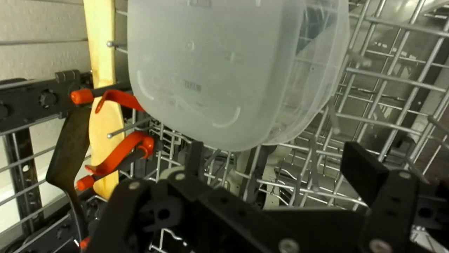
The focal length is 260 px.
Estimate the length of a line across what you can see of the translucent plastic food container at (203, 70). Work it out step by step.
Physical span ~ 16.7 cm
Opposite edges: (129, 75), (339, 75)
Span in the image = 339 - 129 = 210 px
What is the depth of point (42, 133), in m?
0.319
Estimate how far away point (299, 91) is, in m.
0.207
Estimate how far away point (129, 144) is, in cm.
28.6
